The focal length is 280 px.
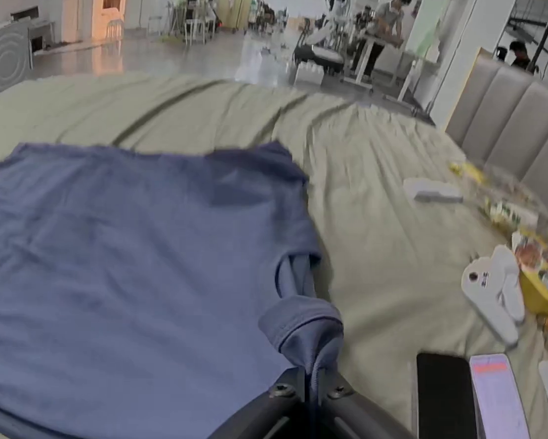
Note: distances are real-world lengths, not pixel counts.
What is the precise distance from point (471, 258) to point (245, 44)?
225.45 inches

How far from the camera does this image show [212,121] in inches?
23.71

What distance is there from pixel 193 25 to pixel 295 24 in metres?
2.361

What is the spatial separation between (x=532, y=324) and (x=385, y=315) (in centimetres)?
28.2

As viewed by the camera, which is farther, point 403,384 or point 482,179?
point 482,179

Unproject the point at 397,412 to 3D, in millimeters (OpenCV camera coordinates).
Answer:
(112, 181, 204)

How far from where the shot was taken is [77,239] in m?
0.302

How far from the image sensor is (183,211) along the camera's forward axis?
0.362 m

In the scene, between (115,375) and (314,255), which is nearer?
(115,375)

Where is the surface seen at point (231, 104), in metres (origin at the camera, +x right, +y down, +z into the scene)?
(-0.117, -0.302, 0.705)

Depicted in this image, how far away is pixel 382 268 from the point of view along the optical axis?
0.344 metres

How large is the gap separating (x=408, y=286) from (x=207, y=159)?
348 mm

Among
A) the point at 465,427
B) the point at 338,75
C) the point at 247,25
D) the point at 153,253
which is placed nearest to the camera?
the point at 465,427

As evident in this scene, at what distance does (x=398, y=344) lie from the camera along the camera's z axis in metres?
0.262

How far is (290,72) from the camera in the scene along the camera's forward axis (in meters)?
3.509

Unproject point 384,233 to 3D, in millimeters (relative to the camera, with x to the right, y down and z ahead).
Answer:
(165, 19, 397)

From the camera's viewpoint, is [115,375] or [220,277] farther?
[220,277]

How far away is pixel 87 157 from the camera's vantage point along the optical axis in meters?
0.425

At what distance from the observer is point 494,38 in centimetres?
158.4

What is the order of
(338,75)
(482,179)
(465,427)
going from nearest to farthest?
(465,427) → (482,179) → (338,75)

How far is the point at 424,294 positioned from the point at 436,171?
0.416m

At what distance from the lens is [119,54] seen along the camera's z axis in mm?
3861

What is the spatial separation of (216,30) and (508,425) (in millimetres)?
7513
